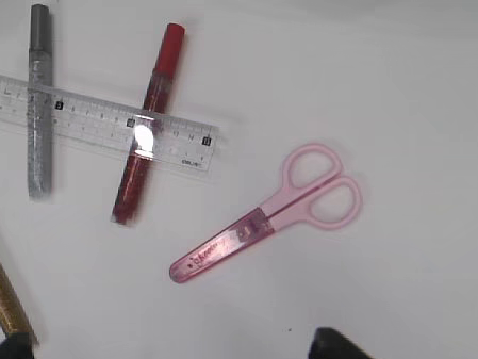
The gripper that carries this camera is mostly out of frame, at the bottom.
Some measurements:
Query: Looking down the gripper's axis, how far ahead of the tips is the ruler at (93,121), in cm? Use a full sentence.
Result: The gripper's remaining advance to be level with the ruler at (93,121) is 23.5 cm.
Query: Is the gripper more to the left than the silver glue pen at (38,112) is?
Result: no
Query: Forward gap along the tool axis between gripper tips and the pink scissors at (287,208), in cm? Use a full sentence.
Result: Depth-wise, along the approach, the pink scissors at (287,208) lies in front of the fingers by 19.2 cm.
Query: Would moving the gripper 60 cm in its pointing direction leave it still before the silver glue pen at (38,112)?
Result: no
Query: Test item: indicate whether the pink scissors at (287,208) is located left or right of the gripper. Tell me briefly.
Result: The pink scissors at (287,208) lies to the gripper's right.
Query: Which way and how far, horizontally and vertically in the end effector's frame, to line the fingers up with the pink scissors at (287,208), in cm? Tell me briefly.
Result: The gripper should go 7.6 cm right and 4.2 cm down.
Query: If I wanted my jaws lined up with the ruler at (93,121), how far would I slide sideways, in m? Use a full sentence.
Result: Compared with the fingertips, the ruler at (93,121) sits off to the side by 0.043 m left.
